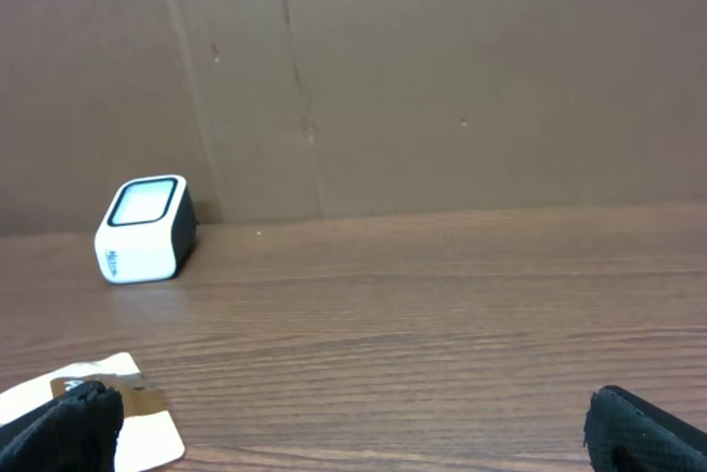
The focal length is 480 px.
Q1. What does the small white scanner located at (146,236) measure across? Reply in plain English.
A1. Something like 11.7 cm.

